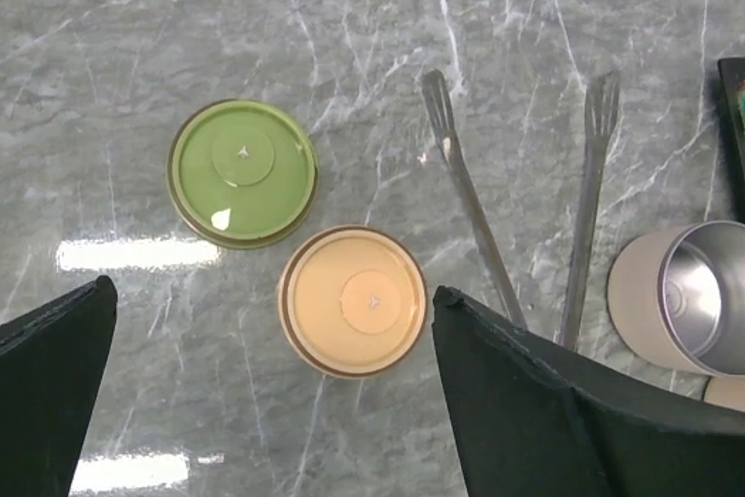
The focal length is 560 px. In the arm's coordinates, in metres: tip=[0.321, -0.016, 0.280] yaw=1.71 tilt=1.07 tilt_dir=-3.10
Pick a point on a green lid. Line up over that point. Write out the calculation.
Green lid: at (241, 165)
Where the gripper would land: (227, 318)
Error right in the image: about 0.006 m
Error up in the image: about 0.111 m
Image right, in the arm's axes = (cos(yaw), sin(yaw)) = (cos(1.71), sin(1.71)) = (-0.139, 0.990)
Image up, in the arm's axes = (-sin(yaw), cos(yaw)) = (-0.990, -0.139)
Move = error right * image right + error up * image up = 0.006 * (-0.139, 0.990) + 0.111 * (-0.990, -0.139) = (-0.111, -0.009) m
Goal = tip + move = (0.321, -0.016) + (-0.111, -0.009) = (0.210, -0.025) m
Distance to move = sqrt((-0.111)^2 + (-0.009)^2) = 0.111 m
Already lined up (within 0.02 m)? 0.111 >= 0.02, so no
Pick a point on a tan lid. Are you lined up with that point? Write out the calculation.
Tan lid: at (351, 290)
Where the gripper would land: (227, 318)
Error right in the image: about 0.091 m
Error up in the image: about 0.021 m
Image right, in the arm's axes = (cos(yaw), sin(yaw)) = (cos(1.71), sin(1.71)) = (-0.139, 0.990)
Image up, in the arm's axes = (-sin(yaw), cos(yaw)) = (-0.990, -0.139)
Move = error right * image right + error up * image up = 0.091 * (-0.139, 0.990) + 0.021 * (-0.990, -0.139) = (-0.033, 0.087) m
Goal = tip + move = (0.321, -0.016) + (-0.033, 0.087) = (0.288, 0.071) m
Distance to move = sqrt((-0.033)^2 + 0.087^2) = 0.093 m
Lined up (within 0.02 m)? 0.093 >= 0.02, so no
